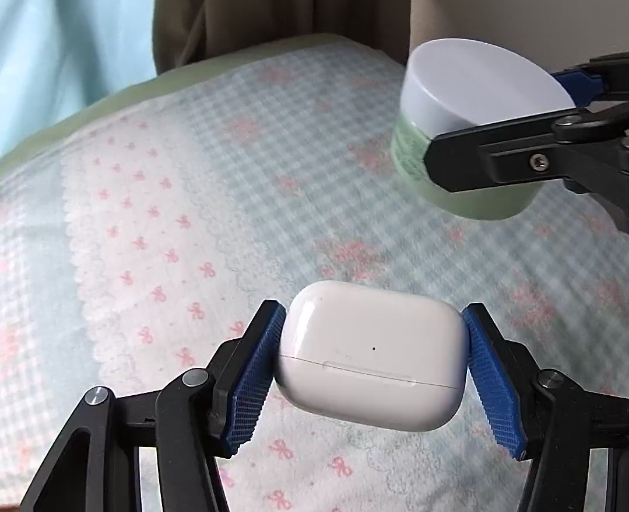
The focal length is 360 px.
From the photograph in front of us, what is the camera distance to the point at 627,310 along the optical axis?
0.24m

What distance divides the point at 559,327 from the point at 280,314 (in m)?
0.25

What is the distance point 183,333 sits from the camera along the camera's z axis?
261 millimetres

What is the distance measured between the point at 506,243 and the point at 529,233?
32mm

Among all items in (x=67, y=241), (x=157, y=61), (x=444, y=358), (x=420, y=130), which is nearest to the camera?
(x=444, y=358)

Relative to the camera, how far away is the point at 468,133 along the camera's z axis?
0.302 feet

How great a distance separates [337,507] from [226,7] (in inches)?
25.13

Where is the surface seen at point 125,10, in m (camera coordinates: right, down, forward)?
(-0.410, -0.466, 0.526)

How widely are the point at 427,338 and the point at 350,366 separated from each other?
0.02 meters

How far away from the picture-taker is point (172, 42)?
1.673 feet

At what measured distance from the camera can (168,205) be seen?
0.33 meters

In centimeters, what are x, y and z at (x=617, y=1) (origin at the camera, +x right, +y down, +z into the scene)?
(38.7, -33.2, 25.1)

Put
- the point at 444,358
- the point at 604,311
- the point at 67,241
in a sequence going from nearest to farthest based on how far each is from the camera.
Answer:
the point at 444,358
the point at 604,311
the point at 67,241

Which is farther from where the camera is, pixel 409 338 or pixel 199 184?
pixel 199 184

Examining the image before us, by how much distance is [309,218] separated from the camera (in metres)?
0.32

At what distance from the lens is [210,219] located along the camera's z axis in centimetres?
32.1

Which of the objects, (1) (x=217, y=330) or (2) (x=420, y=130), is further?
(1) (x=217, y=330)

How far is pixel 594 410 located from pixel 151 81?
23.95 inches

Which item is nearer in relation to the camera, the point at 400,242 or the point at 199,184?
the point at 400,242

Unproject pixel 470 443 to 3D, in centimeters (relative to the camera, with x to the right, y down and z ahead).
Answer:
(10.0, 13.3, 20.6)

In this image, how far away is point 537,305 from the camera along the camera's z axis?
0.834 ft

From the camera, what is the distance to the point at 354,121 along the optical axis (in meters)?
0.39

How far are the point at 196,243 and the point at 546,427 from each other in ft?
0.97
